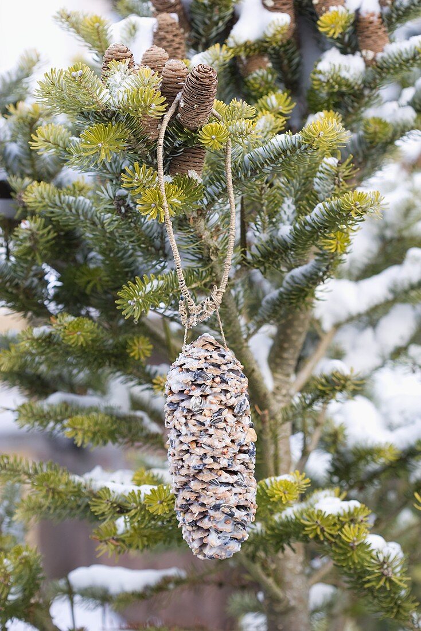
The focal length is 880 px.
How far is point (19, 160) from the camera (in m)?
0.786
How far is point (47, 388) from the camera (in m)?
0.887
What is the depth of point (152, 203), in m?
0.578
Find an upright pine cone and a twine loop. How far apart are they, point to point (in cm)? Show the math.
Upright pine cone: at (211, 447), depth ≈ 57.8 cm
Twine loop: at (217, 292), depth ≈ 61.2 cm
Difference in the image plane ≈ 10.2 cm
Depth difference = 61.2 - 57.8 = 3.4 cm
Straight-line distance = √(difference in the image plane² + depth difference²) = √(10.2² + 3.4²) = 10.8 cm
